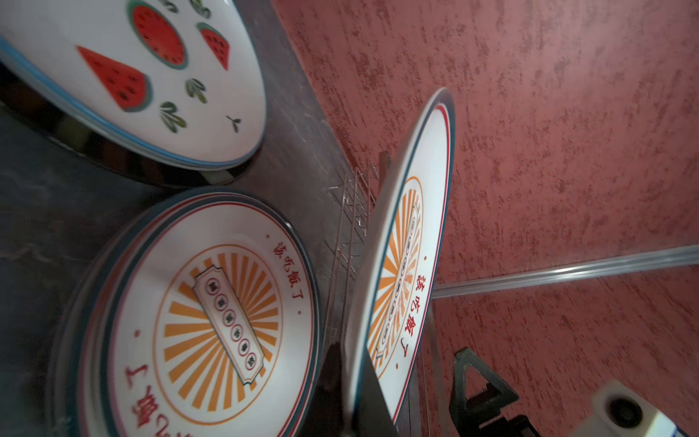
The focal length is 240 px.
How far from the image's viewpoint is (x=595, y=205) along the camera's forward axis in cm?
63.1

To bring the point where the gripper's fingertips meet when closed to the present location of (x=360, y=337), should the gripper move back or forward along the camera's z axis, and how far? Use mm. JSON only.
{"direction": "back", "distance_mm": 25}

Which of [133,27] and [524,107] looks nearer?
[133,27]

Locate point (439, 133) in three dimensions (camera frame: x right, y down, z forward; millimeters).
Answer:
(57, -48, 149)

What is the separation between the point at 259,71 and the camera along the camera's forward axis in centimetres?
26.3

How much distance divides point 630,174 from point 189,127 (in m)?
0.861

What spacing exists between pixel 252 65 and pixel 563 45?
51.8 cm

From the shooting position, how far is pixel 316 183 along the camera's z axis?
41.5 cm

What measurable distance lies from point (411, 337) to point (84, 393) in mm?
187

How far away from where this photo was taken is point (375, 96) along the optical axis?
1.703 ft

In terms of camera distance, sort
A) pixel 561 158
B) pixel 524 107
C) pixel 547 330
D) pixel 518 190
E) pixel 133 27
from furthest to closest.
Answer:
1. pixel 547 330
2. pixel 518 190
3. pixel 561 158
4. pixel 524 107
5. pixel 133 27

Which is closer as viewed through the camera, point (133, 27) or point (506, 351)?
point (133, 27)

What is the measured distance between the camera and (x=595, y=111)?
484 millimetres

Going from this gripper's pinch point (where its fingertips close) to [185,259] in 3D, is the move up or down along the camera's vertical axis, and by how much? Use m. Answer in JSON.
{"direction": "up", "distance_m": 0.026}

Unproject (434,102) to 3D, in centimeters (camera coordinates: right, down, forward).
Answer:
(3.8, -4.6, 10.6)

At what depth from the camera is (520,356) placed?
72.7 centimetres

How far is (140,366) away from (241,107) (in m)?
0.206

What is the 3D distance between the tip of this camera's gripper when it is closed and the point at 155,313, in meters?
0.109

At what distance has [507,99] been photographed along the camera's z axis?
490 mm

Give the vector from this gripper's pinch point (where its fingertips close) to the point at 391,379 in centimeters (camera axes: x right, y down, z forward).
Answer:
(3.1, 5.0, 7.0)

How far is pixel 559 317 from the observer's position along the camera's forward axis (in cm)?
74.8

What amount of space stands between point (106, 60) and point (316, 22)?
16.00 inches

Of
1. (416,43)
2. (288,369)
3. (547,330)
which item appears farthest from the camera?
(547,330)

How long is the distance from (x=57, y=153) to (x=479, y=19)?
553mm

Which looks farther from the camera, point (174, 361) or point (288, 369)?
point (288, 369)

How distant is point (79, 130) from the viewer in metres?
0.126

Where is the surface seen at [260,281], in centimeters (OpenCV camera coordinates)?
(-7.6, 5.3, 21.7)
